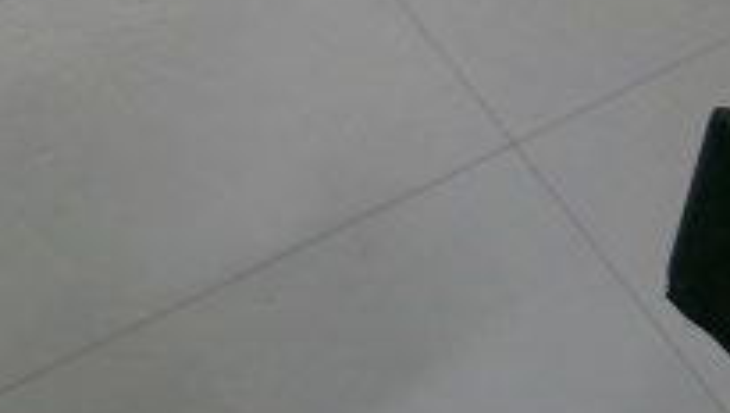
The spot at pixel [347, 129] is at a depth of 193 mm.
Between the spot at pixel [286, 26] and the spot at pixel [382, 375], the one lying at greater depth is the spot at pixel [286, 26].
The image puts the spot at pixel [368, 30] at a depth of 210 mm.
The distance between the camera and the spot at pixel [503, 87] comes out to 213 mm.
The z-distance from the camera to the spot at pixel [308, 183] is 183 mm.
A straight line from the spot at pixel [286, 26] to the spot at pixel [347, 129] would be 35 mm long.
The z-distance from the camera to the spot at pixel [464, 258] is 185 mm.
